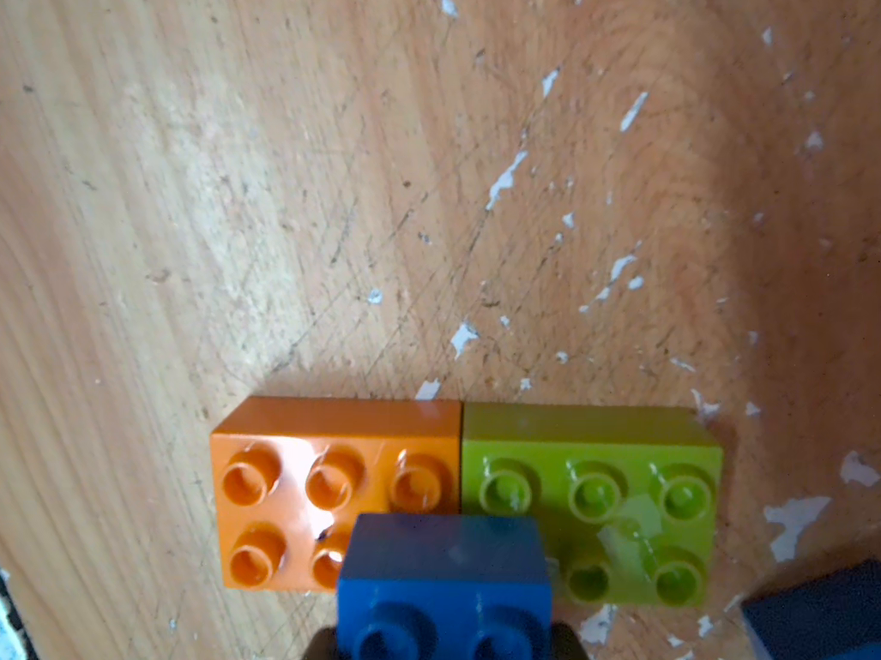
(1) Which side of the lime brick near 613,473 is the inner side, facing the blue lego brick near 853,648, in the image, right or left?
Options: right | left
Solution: right
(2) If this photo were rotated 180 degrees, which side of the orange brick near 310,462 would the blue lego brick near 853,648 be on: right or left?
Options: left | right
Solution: left
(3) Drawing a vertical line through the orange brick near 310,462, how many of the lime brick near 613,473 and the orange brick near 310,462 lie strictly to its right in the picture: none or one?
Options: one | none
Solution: one
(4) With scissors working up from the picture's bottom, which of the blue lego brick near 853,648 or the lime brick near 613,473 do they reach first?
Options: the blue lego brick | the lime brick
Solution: the blue lego brick
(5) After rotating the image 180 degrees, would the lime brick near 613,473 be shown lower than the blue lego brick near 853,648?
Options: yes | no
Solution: yes
